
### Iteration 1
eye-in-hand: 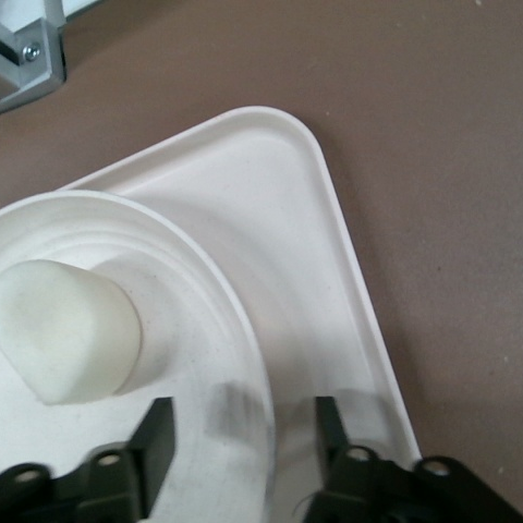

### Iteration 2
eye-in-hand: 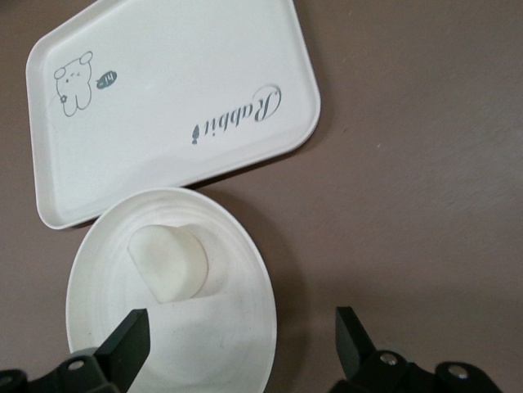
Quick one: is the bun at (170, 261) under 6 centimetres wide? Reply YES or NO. YES
